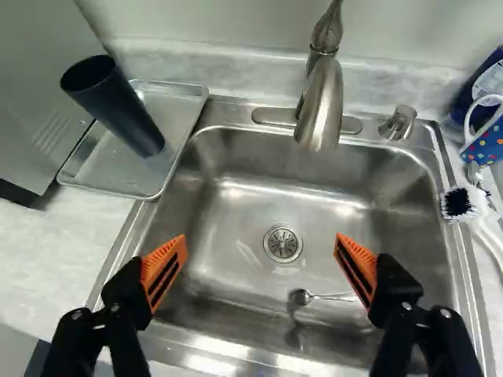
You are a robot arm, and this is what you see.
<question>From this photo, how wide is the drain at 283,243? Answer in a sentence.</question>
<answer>To fit around the drain at 283,243, the fingers should spread 11.0cm.</answer>
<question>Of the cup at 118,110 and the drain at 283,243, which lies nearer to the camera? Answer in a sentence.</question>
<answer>Comparing how far the cup at 118,110 and the drain at 283,243 are from the camera, the nearer is the cup.</answer>
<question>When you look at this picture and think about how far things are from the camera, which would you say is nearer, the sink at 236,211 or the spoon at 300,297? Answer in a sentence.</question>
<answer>From the camera's viewpoint, the closer of the sink at 236,211 and the spoon at 300,297 is the spoon.</answer>
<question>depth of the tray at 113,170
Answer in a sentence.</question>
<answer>The distance from the camera to the tray at 113,170 comes out to 40.2cm.</answer>
